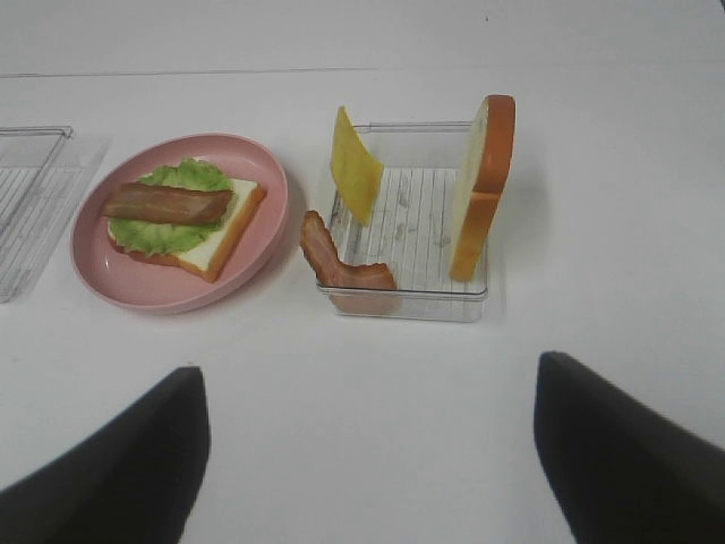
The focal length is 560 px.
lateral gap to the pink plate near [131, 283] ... 20.0 cm to the left
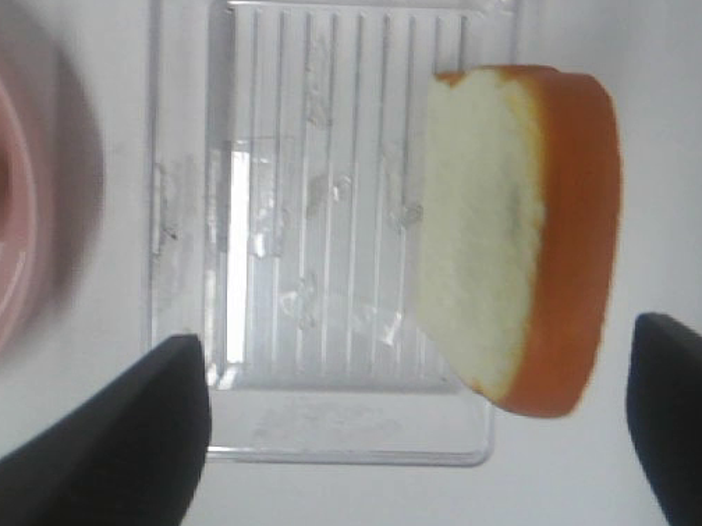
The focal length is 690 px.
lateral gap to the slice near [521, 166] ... 3.3 cm to the right
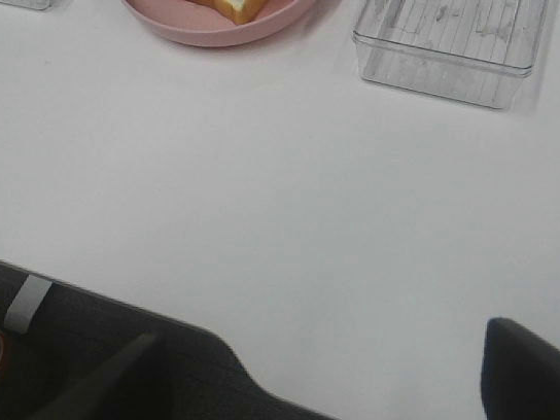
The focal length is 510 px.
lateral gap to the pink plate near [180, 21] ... 11.3 cm to the left
